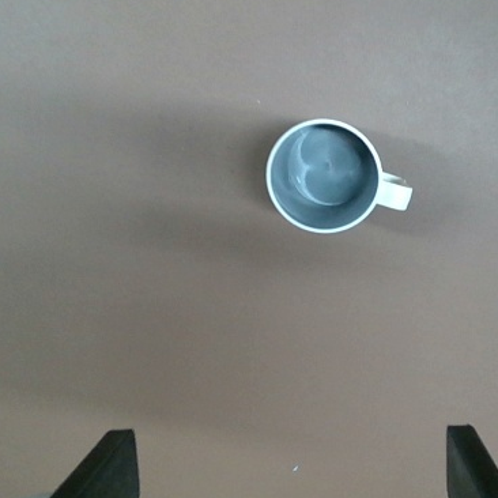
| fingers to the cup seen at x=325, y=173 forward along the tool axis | 31 centimetres |
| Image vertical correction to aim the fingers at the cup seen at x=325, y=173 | Up |
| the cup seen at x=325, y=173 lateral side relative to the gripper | Right |
